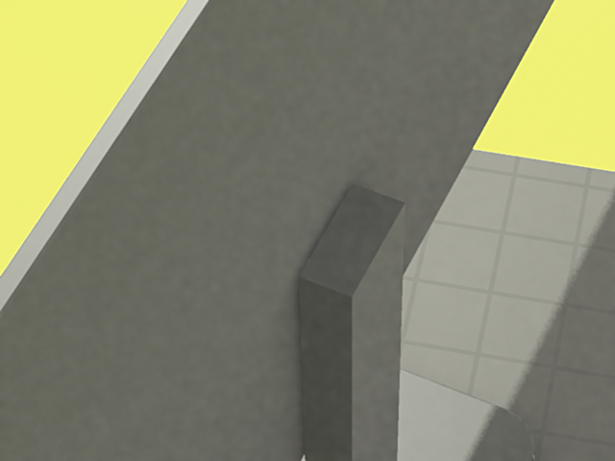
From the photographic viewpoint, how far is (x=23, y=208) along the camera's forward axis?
7.076ft

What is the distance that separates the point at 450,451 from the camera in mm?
1227

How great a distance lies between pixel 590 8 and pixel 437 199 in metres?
1.169

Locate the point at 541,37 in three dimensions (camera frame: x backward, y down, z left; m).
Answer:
(-2.272, -0.193, -0.234)

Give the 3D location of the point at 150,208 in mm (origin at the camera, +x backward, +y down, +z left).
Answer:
(-770, -7, 53)

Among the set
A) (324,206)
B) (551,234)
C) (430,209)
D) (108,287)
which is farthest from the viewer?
(551,234)

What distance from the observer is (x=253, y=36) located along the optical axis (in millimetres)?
807

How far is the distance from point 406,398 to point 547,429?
0.258 feet

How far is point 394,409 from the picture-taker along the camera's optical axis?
1.117 metres

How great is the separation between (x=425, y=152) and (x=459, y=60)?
48mm

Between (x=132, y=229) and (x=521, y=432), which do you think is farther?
(x=521, y=432)

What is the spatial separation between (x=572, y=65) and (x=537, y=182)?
92.3 cm

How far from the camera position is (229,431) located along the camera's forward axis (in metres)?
0.956

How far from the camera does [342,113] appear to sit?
0.947m

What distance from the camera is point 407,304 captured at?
129.6 centimetres

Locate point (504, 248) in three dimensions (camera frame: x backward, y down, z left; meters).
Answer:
(-1.318, 0.010, -0.115)

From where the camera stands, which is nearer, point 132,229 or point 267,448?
point 132,229

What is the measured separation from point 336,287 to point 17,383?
0.889 feet

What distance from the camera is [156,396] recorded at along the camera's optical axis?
2.782 feet

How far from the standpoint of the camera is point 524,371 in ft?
4.160

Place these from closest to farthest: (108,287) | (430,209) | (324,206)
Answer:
1. (108,287)
2. (324,206)
3. (430,209)

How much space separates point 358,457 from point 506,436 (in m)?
0.172
